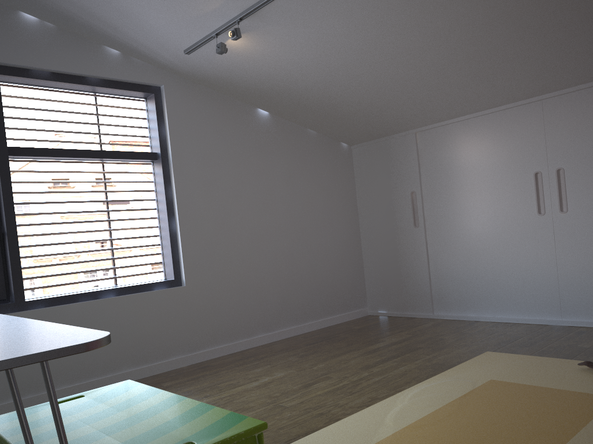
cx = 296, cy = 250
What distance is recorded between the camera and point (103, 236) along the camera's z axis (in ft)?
12.1

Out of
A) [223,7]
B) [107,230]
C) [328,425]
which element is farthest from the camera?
[107,230]

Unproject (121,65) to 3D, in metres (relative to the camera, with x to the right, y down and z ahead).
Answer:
(-1.25, -1.32, 3.65)

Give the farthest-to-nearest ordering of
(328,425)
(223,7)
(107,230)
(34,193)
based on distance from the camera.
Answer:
(107,230), (34,193), (223,7), (328,425)

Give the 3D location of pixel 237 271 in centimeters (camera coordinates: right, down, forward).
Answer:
(-49, 18, 424)

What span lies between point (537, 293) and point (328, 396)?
220 centimetres

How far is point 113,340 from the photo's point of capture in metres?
3.51

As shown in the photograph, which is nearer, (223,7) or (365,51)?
(223,7)

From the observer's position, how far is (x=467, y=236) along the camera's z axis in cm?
446

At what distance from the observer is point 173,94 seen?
3919 millimetres

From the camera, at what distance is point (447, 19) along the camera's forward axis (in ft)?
9.84

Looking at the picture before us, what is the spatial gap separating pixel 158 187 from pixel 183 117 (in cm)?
58

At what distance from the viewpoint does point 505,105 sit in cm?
408

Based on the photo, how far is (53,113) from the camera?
349cm

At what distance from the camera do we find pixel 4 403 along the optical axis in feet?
9.99

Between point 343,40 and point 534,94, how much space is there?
5.29 ft

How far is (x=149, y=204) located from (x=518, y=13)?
2779mm

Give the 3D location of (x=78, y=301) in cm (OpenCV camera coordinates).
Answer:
(-145, 34, 341)

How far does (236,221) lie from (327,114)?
4.10 feet

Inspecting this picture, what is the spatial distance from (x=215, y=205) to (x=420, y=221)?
1.92m

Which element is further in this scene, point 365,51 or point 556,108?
point 556,108

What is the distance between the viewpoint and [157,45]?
139 inches
